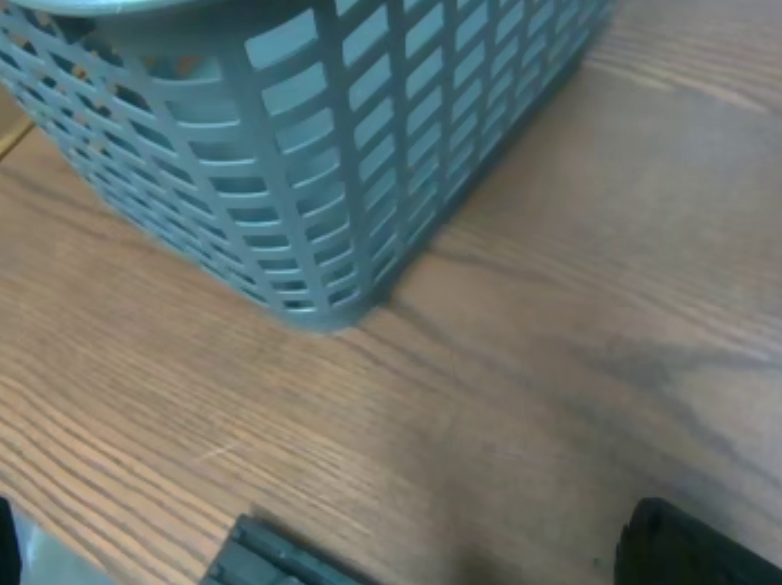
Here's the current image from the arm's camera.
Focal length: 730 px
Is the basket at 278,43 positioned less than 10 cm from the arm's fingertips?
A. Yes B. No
B
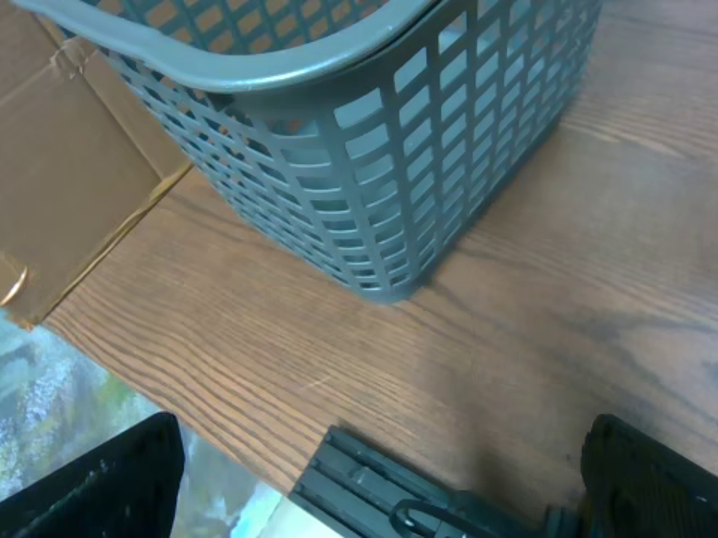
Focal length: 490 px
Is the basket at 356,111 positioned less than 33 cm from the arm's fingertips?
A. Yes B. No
A
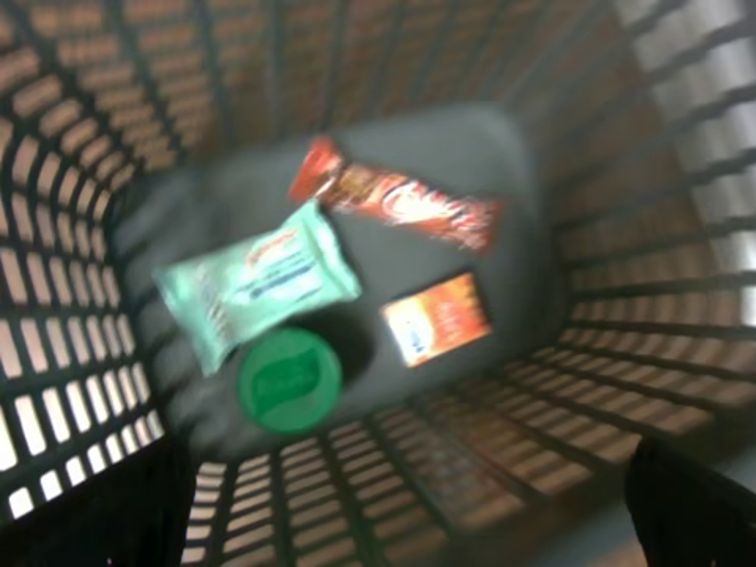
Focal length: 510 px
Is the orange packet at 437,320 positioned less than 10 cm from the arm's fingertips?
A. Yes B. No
B
